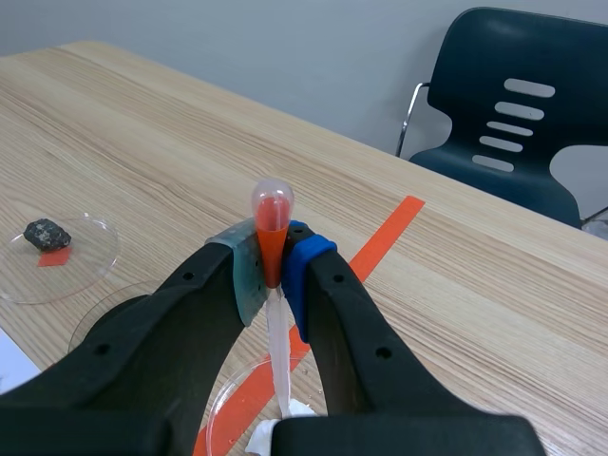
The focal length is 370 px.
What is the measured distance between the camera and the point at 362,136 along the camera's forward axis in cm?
113.0

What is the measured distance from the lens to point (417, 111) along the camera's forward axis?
3.355ft

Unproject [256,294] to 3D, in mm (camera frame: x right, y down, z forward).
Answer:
(-17, 21, 114)

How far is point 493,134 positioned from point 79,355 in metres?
1.091

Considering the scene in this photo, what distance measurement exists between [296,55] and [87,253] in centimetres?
87.1

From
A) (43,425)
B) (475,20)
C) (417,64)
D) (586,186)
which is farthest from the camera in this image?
(586,186)

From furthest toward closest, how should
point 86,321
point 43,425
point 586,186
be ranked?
point 586,186 → point 86,321 → point 43,425

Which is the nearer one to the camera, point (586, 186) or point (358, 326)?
point (358, 326)

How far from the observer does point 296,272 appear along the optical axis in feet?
0.338

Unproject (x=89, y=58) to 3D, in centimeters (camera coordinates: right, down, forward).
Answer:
(-36.7, -27.9, 61.1)

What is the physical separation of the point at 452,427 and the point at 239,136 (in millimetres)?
451

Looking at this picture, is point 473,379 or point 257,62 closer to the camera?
point 473,379

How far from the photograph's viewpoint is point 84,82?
21.30 inches

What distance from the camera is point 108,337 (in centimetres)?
6.5

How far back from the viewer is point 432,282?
31.2 cm

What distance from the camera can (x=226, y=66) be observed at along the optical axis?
107.1cm

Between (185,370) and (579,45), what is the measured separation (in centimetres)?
103.1

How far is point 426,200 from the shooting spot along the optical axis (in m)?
0.396

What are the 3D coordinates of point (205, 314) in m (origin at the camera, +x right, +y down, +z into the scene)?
(-0.024, 0.021, 0.087)

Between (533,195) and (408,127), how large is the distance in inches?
14.80

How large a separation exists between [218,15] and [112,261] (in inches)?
35.29

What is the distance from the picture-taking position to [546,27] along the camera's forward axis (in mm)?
806

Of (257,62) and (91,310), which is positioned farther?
(257,62)
